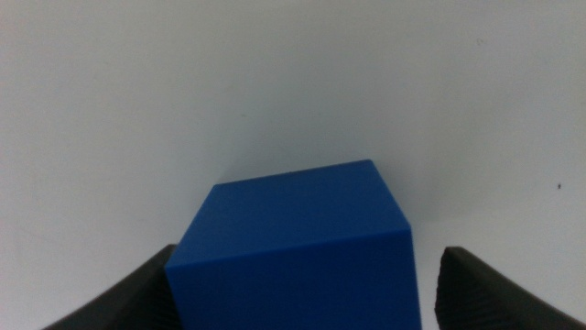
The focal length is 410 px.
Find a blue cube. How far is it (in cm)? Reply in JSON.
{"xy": [291, 259], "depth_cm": 9.1}
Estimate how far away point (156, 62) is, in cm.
13.3
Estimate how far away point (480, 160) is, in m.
0.139
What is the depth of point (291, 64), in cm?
13.2
